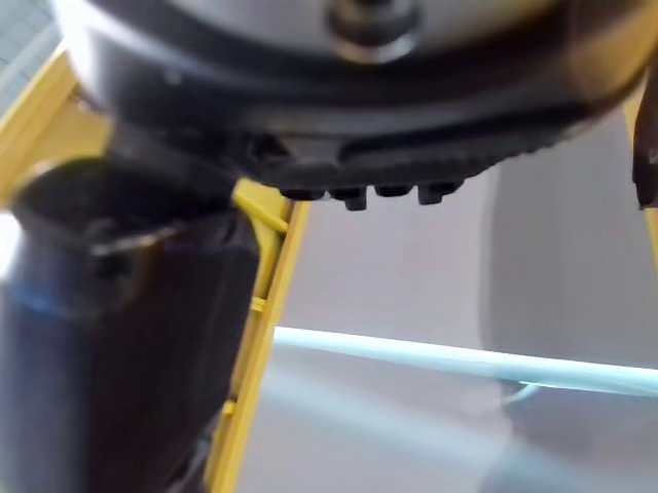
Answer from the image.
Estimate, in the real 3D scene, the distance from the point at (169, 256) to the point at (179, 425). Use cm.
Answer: 3.4 cm.
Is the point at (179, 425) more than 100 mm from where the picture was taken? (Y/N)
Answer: N.
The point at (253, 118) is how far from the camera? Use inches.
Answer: 2.0 in.
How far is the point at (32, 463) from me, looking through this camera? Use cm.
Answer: 4.7 cm.
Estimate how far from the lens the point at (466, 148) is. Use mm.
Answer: 60 mm.
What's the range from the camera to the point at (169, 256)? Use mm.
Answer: 52 mm.
